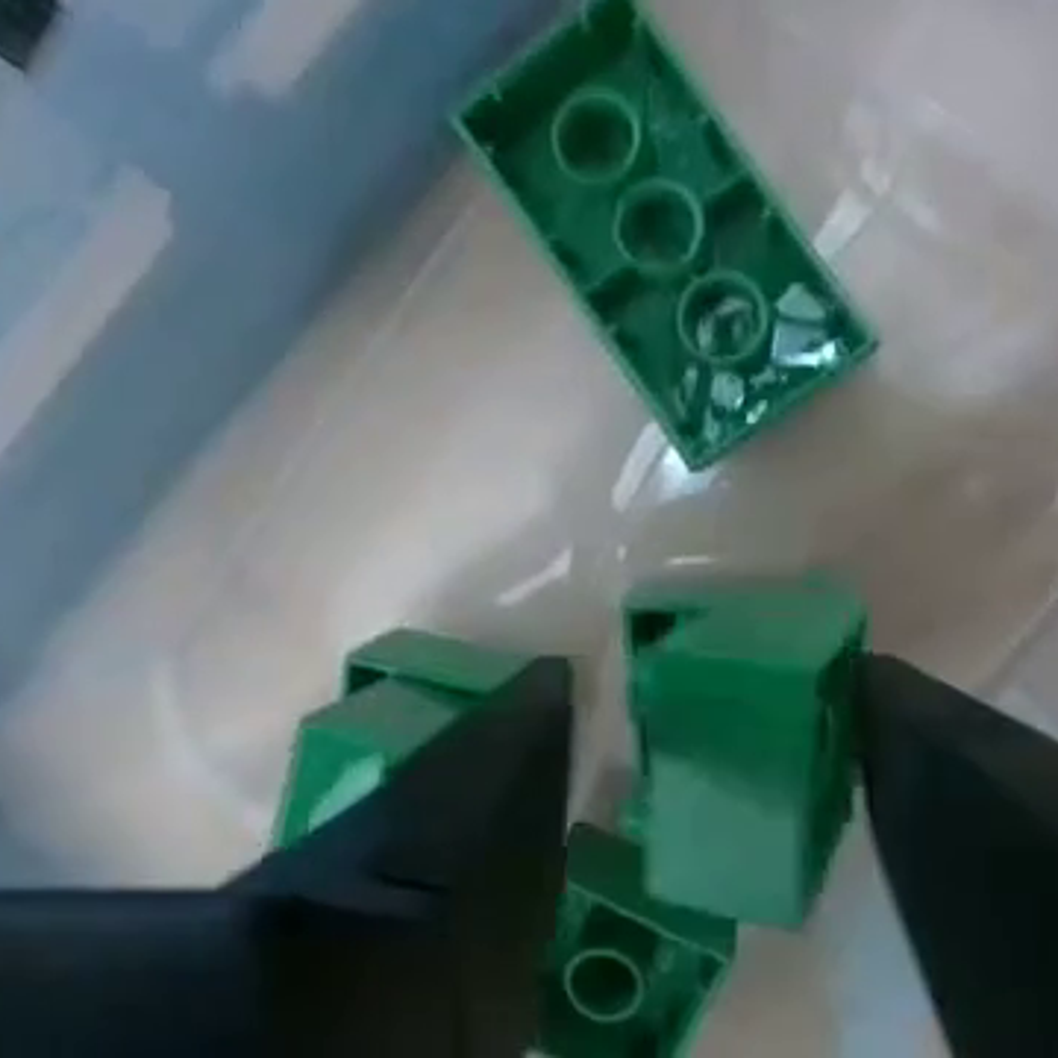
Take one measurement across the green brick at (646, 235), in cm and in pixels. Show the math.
Real size ≈ 3.1 cm
Endpoints: (571, 289), (752, 162)
Size in pixels = √((752 - 571)² + (289 - 162)²) = 221 px
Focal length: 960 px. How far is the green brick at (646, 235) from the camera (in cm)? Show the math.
Distance from the camera = focal length · real size / size in pixels = 960 · 3.1 / 221 = 13.5 cm
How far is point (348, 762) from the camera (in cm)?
12.3
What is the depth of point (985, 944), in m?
0.075
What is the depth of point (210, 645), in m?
0.188
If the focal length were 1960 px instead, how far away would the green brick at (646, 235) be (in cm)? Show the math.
Distance from the camera = focal length · real size / size in pixels = 1960 · 3.1 / 221 = 27.5 cm
